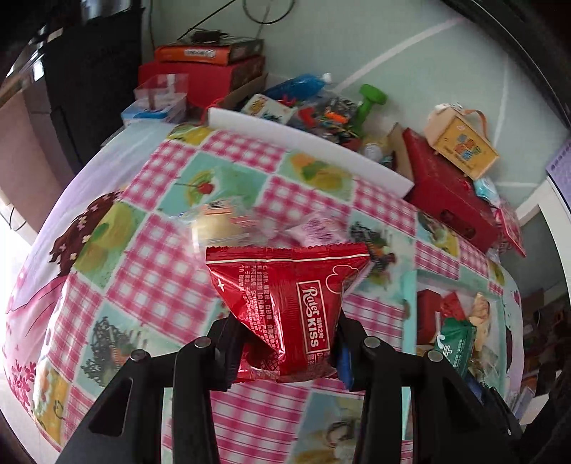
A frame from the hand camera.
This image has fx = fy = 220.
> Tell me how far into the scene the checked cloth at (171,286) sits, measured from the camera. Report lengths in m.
The checked cloth at (171,286) sits about 0.212 meters away.
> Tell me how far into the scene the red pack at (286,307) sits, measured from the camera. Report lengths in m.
The red pack at (286,307) sits about 0.082 meters away.
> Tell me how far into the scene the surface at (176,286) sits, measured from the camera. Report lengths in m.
The surface at (176,286) sits about 0.214 meters away.
